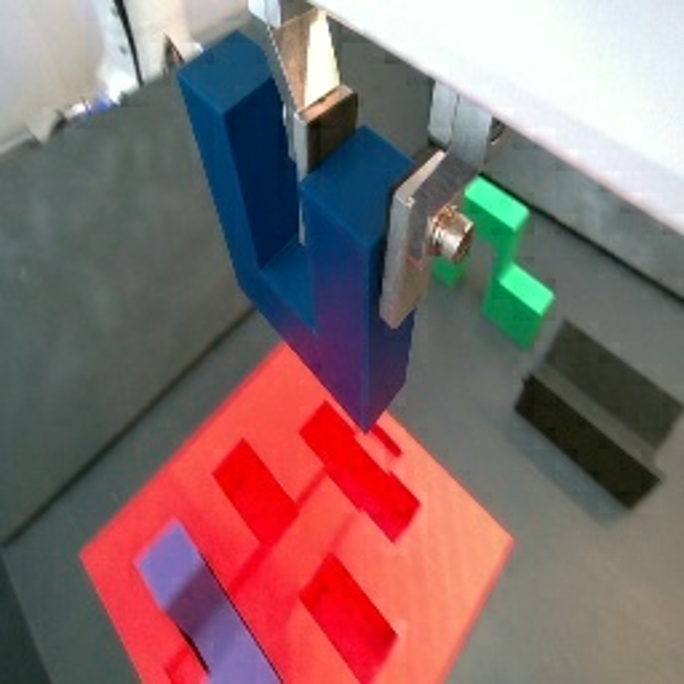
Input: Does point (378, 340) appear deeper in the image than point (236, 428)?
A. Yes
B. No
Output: B. No
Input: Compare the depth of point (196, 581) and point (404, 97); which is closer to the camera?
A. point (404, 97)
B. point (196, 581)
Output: B. point (196, 581)
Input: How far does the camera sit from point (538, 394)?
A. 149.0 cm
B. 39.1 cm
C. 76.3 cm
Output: B. 39.1 cm
